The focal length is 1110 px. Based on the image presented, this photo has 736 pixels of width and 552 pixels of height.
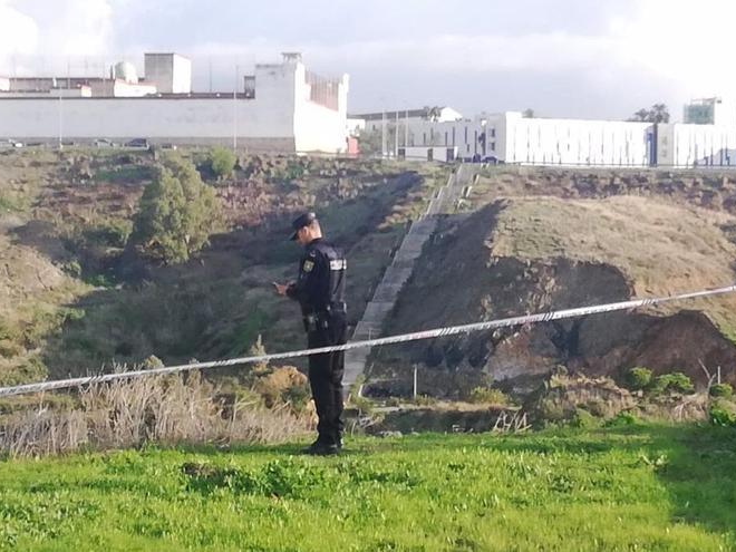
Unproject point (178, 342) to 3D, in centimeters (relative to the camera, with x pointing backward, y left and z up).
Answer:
(-3589, 611, -216)

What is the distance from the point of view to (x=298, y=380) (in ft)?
79.0

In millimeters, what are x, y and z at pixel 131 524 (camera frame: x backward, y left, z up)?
(-6027, 1287, -1351)

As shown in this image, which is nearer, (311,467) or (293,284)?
(311,467)

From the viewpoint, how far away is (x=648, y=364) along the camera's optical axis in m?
25.7

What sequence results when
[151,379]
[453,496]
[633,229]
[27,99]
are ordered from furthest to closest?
1. [27,99]
2. [633,229]
3. [151,379]
4. [453,496]

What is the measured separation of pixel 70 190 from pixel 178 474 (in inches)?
1955

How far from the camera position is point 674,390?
2056 centimetres

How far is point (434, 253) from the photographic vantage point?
37.5 m

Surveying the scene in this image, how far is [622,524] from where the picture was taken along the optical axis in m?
5.99

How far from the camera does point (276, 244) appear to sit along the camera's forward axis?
4597cm

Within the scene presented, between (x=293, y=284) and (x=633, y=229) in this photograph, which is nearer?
(x=293, y=284)

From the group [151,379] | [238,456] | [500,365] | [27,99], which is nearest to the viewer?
[238,456]

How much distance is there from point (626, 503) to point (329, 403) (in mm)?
2784

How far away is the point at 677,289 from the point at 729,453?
22.7 m

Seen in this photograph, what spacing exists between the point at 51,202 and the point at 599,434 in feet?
154

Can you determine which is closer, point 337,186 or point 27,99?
point 337,186

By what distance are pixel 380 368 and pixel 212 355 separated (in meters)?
7.67

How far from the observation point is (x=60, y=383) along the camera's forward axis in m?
8.02

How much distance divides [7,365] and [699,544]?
2827 cm

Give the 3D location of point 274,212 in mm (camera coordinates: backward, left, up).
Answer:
(-50834, 4255, 2904)

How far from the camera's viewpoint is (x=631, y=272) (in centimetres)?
3031

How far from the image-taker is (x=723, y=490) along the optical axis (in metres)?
6.95
